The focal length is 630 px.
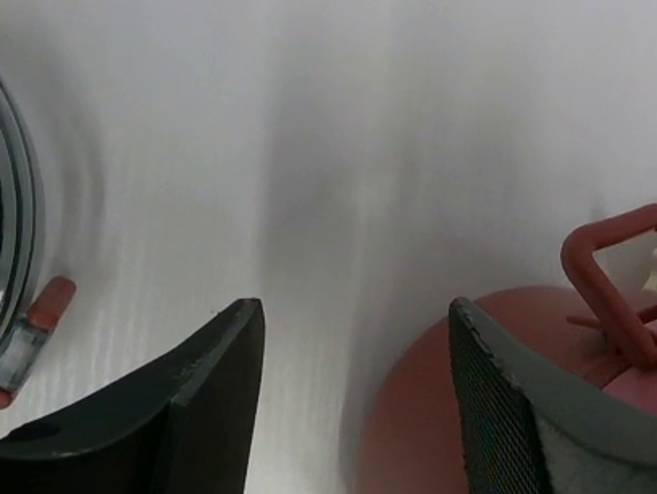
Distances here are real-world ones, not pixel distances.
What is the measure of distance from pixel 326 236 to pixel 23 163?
103 millimetres

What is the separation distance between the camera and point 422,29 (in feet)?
0.76

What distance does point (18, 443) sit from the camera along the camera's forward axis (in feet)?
0.23

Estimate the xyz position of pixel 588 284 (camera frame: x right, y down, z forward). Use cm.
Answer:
(6.4, 0.9, 15.4)

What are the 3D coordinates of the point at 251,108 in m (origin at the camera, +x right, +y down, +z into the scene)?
(-0.026, -0.047, 0.215)

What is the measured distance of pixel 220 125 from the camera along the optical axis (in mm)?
213

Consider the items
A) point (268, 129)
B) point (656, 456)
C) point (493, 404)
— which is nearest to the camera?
point (656, 456)

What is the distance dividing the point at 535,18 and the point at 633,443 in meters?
0.21

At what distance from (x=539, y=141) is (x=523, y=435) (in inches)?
7.54

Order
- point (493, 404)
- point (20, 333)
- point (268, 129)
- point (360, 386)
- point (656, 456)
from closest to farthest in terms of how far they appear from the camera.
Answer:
point (656, 456), point (493, 404), point (20, 333), point (268, 129), point (360, 386)

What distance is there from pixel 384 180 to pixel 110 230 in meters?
0.10

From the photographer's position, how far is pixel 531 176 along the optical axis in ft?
0.83

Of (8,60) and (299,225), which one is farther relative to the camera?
(299,225)

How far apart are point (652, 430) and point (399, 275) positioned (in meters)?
0.17

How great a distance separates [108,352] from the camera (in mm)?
210

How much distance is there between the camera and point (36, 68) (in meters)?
0.19

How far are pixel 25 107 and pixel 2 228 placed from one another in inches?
1.98

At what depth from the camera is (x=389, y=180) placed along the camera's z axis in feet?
0.77

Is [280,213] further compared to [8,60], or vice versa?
[280,213]

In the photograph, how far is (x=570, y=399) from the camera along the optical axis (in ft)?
0.28

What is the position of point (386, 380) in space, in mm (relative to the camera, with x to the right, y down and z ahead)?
(22, 51, 241)

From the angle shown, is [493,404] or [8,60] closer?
[493,404]

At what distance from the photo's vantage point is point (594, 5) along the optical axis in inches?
9.94
